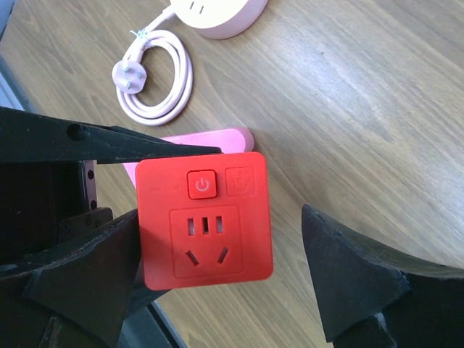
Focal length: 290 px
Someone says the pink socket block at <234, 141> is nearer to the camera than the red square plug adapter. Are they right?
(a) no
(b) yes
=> (a) no
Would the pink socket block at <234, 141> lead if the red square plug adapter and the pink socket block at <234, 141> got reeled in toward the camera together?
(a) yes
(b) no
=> (b) no
